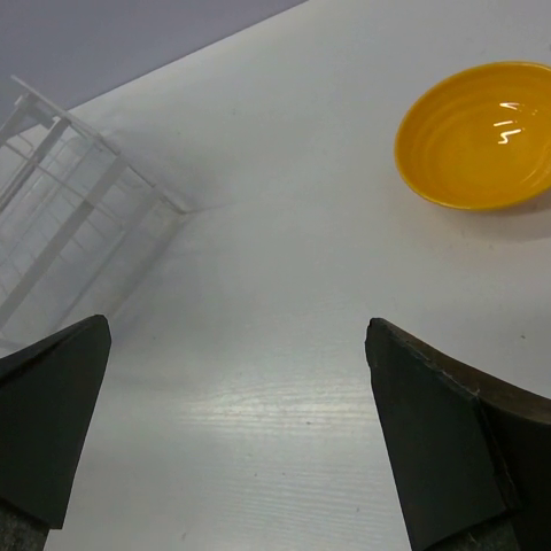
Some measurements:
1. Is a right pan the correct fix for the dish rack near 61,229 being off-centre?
no
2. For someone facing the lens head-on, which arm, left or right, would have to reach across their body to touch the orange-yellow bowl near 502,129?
right
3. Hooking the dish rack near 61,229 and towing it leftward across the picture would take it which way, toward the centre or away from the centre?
away from the centre
